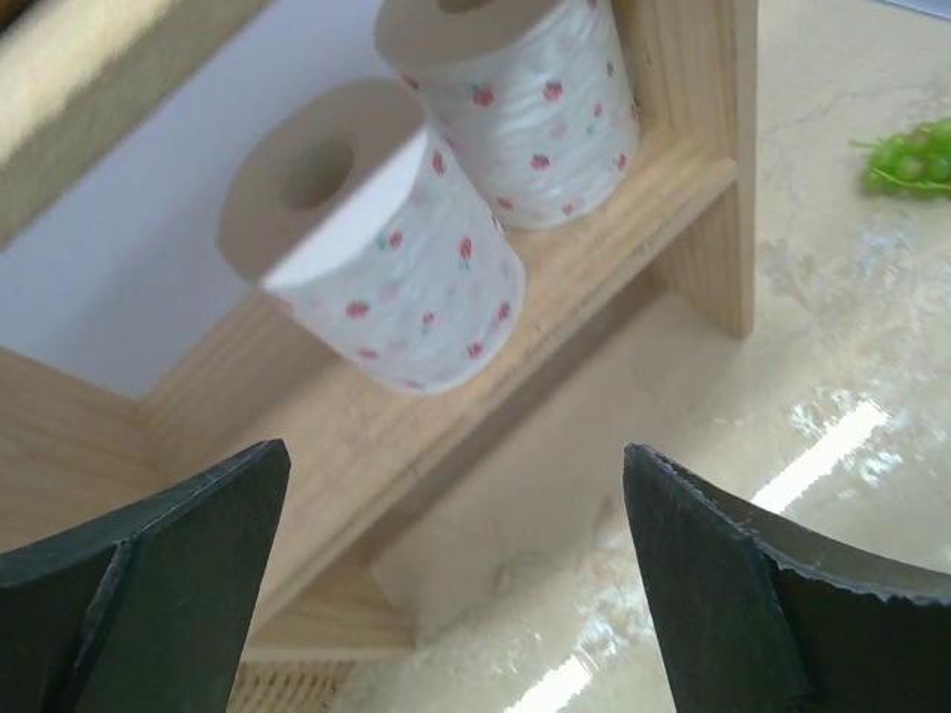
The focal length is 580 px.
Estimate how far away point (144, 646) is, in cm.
8.4
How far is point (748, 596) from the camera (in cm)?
8.1
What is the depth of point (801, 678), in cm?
6.8
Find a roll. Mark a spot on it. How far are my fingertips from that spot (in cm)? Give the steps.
Where the fingertips would meet: pixel (452, 457), depth ≈ 14.8 cm
Roll: pixel (354, 219), depth ≈ 22.4 cm
Forward = object depth − fingertip depth = 22.4 − 14.8 = 7.6 cm
Right of the fingertips ≈ -4.2 cm
Down from the fingertips ≈ -7.9 cm
Distance = √(forward² + right² + down²) = √(7.6² + (-4.2)² + (-7.9)²) = 11.7 cm
